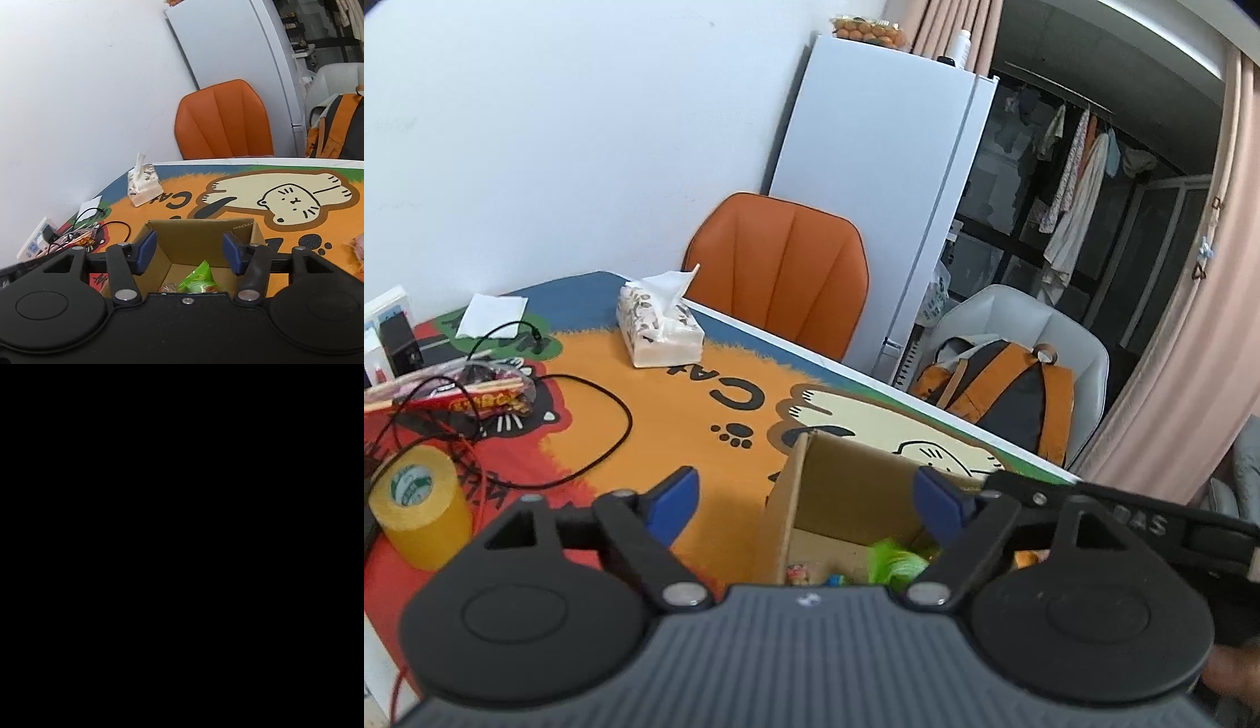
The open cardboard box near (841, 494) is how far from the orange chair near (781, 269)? It comes to 34.3 inches.
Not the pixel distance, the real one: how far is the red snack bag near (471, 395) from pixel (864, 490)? It's about 14.0 inches.
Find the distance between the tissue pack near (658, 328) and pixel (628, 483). Approximately 7.9 inches.
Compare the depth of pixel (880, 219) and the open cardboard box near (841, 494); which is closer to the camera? The open cardboard box near (841, 494) is closer.
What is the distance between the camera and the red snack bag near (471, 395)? I'd estimate 11.4 inches.
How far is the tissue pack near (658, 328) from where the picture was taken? Roughly 18.1 inches from the viewpoint.
